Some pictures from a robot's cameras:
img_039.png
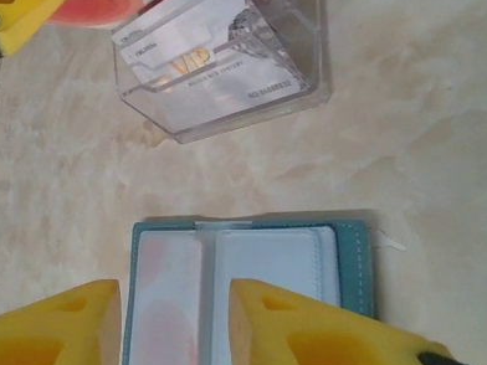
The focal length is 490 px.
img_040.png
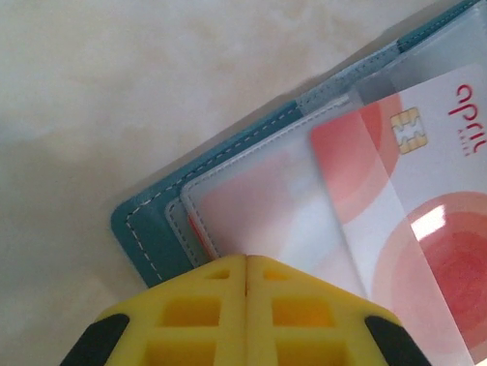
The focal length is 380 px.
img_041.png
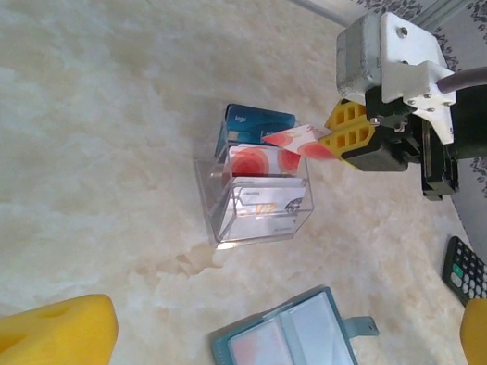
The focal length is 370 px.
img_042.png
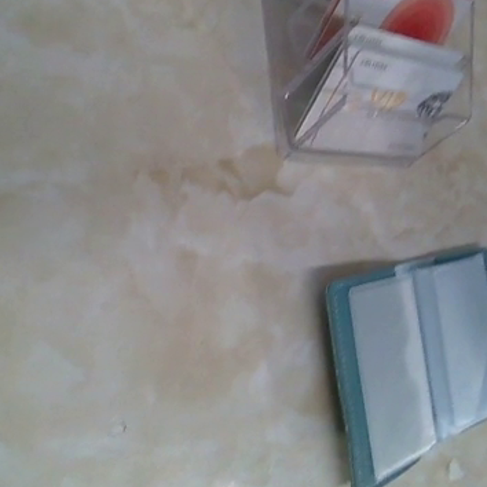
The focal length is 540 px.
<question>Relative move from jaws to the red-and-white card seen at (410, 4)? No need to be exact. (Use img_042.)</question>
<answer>Looks like 3in right, 1in up and 8in forward.</answer>
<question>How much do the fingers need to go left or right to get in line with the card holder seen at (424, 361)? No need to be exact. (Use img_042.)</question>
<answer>4in right or so.</answer>
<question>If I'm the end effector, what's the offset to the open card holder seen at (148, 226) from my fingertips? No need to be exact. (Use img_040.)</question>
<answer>Move the gripper 1in left, 1in up and 0in forward.</answer>
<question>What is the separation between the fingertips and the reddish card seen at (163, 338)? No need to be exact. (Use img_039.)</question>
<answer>Estimated at 7in.</answer>
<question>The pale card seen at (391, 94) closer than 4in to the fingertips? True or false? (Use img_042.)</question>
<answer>false</answer>
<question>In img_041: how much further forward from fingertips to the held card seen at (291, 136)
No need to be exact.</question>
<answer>Estimated 8in.</answer>
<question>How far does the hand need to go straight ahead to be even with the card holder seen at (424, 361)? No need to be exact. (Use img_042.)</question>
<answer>Around 6in forward.</answer>
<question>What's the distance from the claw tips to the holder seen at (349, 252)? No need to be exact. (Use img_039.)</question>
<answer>4in.</answer>
